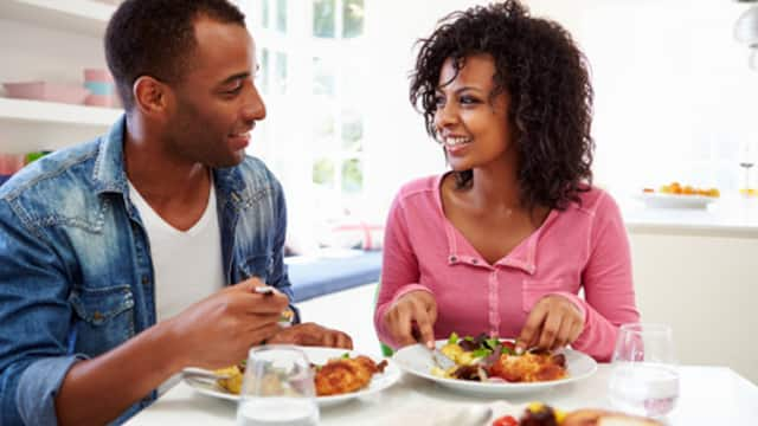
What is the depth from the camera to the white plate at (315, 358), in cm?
118.4
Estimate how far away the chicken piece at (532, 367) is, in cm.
122.7
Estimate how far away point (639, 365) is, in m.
1.041
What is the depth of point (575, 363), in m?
1.281
